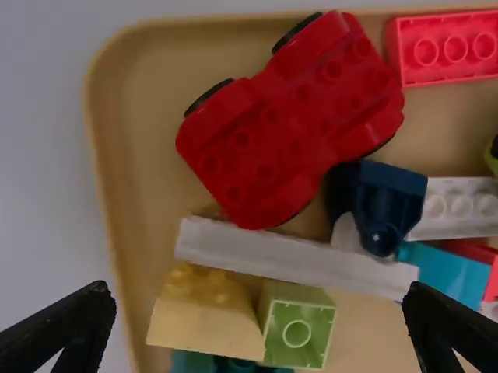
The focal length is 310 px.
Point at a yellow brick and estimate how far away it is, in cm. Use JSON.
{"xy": [206, 315], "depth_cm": 11.9}
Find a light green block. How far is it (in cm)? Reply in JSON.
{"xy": [297, 325], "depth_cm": 13.7}
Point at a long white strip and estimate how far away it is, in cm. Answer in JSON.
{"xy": [291, 259], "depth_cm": 13.0}
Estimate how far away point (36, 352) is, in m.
0.064
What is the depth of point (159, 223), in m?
0.144
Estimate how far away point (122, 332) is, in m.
0.147
